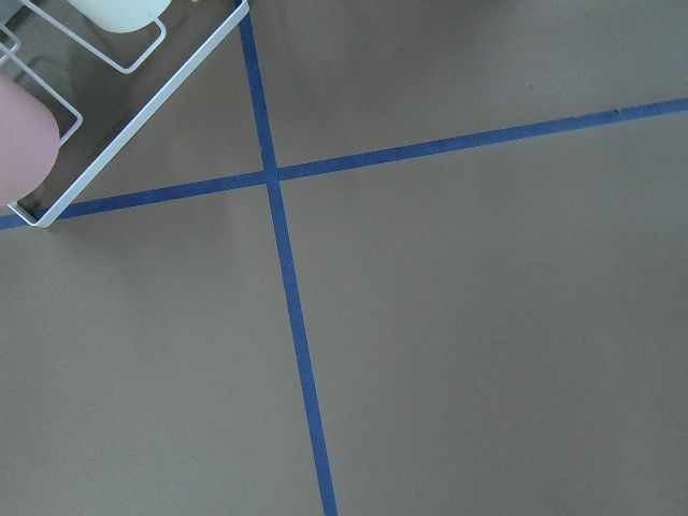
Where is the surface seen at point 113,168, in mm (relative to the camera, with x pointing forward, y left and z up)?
(374, 173, 69)

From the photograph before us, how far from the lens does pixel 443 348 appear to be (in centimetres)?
37.4

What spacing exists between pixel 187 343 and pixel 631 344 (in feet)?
1.093

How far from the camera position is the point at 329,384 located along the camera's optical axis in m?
0.372

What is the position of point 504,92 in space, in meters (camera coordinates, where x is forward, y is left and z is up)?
(0.380, -0.122, 0.128)

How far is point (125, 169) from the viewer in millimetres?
374

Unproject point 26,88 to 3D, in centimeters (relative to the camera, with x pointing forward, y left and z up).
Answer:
(37.0, 23.7, 12.8)

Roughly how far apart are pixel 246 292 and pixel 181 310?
0.050 metres

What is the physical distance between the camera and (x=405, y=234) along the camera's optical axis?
0.376 meters

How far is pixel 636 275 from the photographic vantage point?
1.240 ft

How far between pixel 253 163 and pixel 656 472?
38.2cm

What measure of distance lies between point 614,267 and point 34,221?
0.432m

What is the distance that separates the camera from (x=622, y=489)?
14.71 inches

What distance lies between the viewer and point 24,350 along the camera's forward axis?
0.369 metres

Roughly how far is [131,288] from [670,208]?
41.1cm

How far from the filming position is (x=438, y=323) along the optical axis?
1.230ft

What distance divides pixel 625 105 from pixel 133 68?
1.223ft

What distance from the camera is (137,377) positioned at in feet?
1.214
